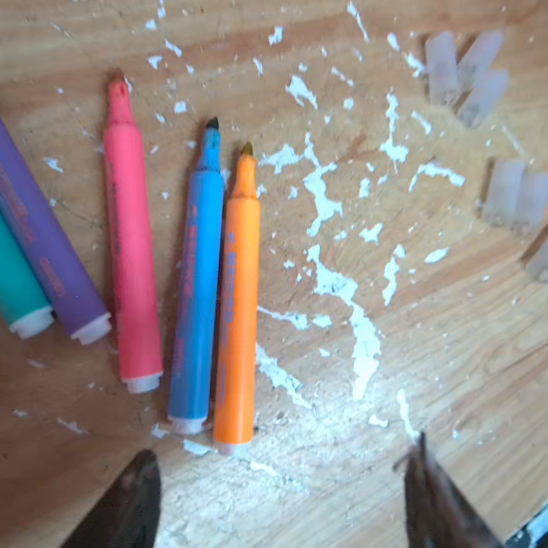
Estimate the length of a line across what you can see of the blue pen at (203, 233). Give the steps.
True size ≈ 12.4 cm
Endpoints: (186, 434), (213, 119)
Size in the image = √((213 - 186)² + (434 - 119)²) = 316 px
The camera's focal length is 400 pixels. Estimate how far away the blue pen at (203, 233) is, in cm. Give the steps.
Distance from the camera = focal length × true size / size in the image = 400 × 12.4 / 316 = 15.7 cm
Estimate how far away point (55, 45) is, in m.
0.172
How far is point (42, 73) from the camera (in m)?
0.169
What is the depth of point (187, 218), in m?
0.171
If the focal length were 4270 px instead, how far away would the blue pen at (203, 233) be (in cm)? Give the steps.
Distance from the camera = focal length × true size / size in the image = 4270 × 12.4 / 316 = 167.6 cm
